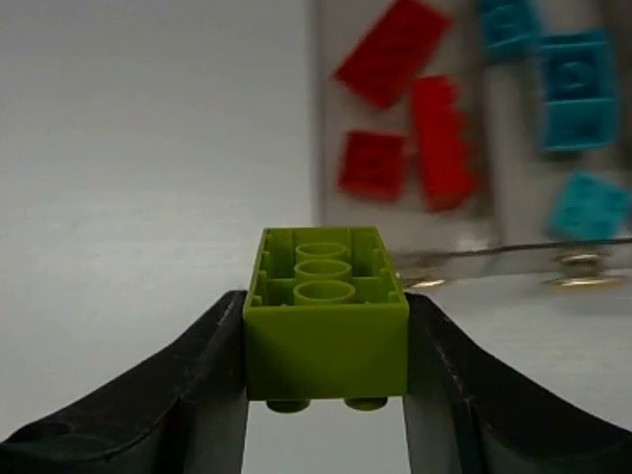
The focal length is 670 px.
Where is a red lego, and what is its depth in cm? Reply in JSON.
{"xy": [401, 43], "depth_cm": 35.9}
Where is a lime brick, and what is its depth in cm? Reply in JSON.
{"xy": [325, 320], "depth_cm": 12.5}
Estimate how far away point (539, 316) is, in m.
0.34
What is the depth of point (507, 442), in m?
0.07
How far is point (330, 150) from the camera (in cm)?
37.3
